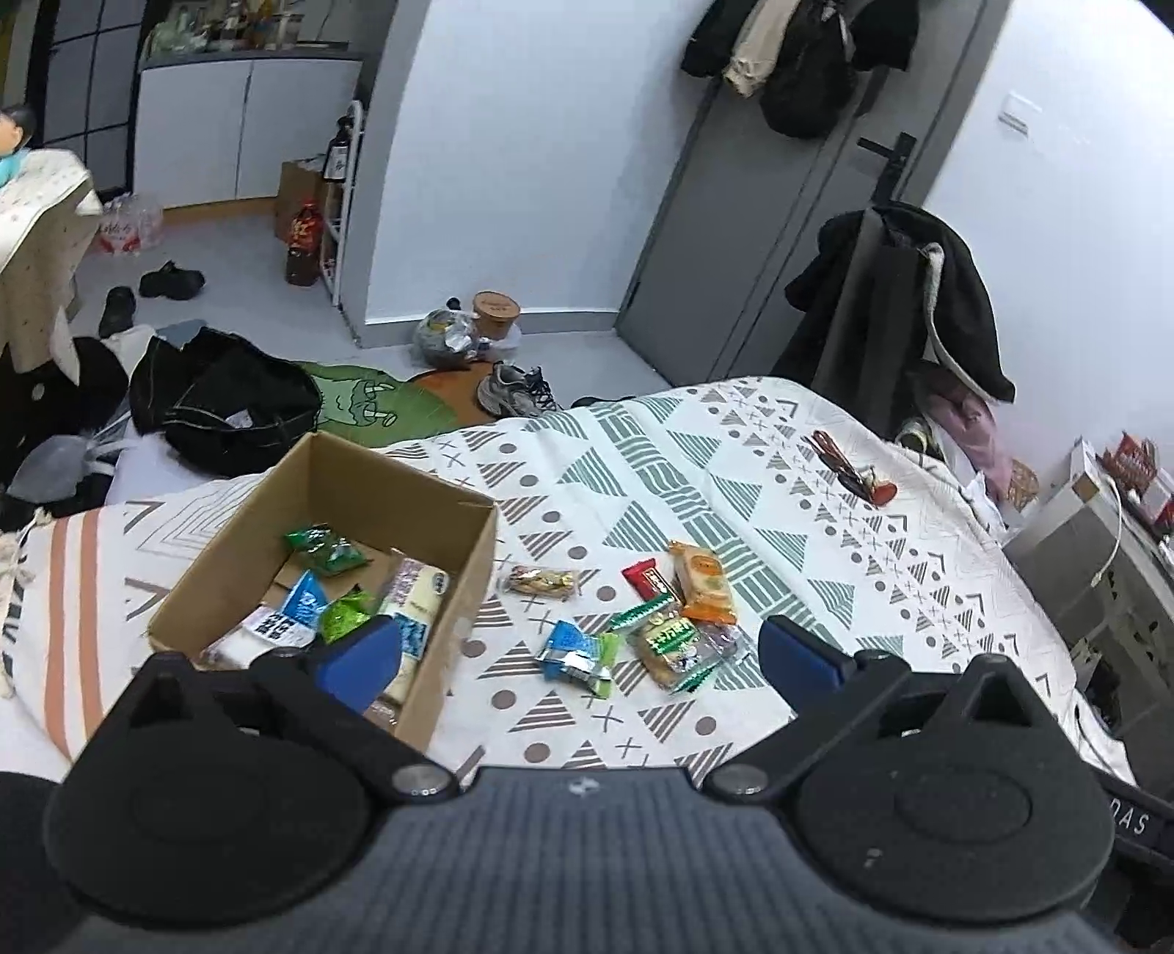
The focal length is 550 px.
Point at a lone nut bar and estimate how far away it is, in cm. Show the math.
Position in the image: (541, 582)
Edge pixels: (505, 578), (579, 586)
Apparent size = sqrt((579 - 505)^2 + (586 - 578)^2) = 74 px
True size: about 5.9 cm
Depth = focal length * true size / apparent size = 550 * 5.9 / 74 = 43.9 cm
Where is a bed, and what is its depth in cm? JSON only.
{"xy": [844, 558], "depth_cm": 57.4}
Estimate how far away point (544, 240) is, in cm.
147.4
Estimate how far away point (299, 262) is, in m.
1.453
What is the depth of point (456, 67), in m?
0.950
